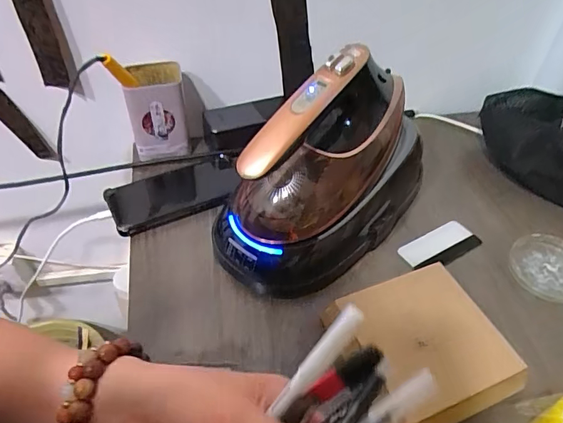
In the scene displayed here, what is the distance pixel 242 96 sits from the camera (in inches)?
25.22

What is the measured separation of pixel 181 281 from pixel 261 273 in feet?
0.306

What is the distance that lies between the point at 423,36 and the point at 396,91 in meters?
0.199

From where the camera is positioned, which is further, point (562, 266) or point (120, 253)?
point (120, 253)

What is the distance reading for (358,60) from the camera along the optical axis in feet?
1.368

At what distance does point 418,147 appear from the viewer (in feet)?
1.832

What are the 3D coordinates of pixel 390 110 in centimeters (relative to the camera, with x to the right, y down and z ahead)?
(11.7, -10.9, 48.3)

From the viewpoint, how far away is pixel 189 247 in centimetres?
51.1

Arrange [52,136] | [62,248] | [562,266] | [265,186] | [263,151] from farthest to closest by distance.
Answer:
[62,248] → [52,136] → [562,266] → [265,186] → [263,151]

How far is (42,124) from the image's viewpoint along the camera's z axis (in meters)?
0.632

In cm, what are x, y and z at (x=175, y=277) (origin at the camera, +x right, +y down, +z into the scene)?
(-11.6, 7.2, 49.1)

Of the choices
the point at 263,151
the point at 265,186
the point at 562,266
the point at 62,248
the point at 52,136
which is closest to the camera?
the point at 263,151

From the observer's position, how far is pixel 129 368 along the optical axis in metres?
0.277

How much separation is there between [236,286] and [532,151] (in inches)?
16.39

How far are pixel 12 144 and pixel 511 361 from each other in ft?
2.258

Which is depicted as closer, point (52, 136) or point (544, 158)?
point (544, 158)

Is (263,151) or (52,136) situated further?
(52,136)

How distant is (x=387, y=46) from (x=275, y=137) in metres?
0.348

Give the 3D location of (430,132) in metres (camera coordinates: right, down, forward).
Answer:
(0.234, -0.125, 0.704)

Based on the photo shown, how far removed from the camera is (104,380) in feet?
0.900

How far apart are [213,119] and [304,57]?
0.513 ft

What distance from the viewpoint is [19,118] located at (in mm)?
625

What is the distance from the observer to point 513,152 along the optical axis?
1.943 feet
